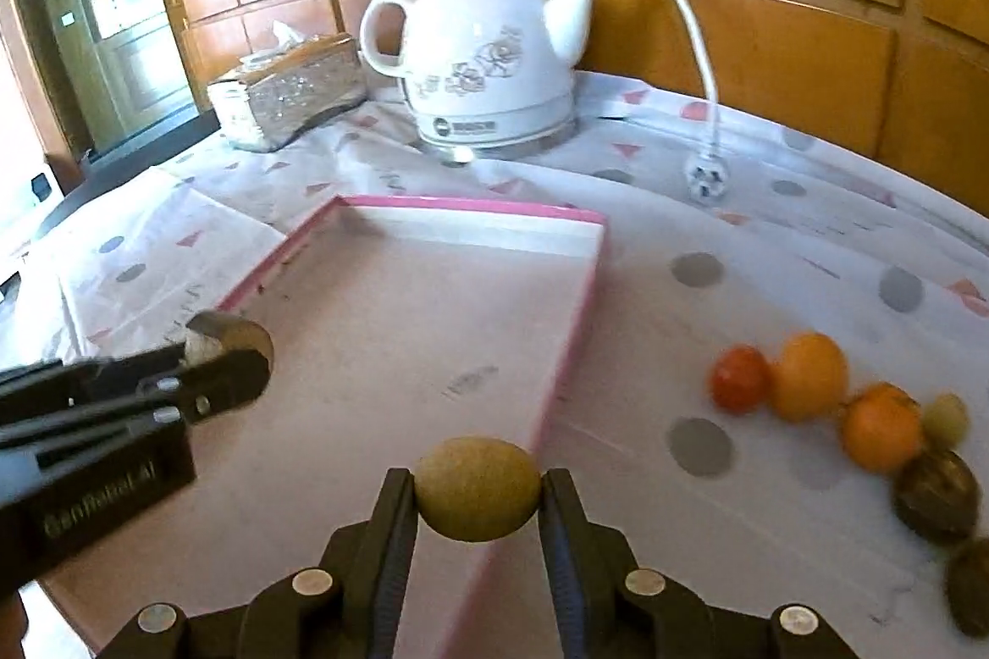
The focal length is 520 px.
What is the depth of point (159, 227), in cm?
43.7
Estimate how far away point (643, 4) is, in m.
0.39
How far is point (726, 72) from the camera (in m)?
0.38
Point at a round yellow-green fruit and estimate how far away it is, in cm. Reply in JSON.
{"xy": [477, 488], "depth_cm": 10.7}
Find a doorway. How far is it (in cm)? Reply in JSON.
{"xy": [91, 8], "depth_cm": 242.8}
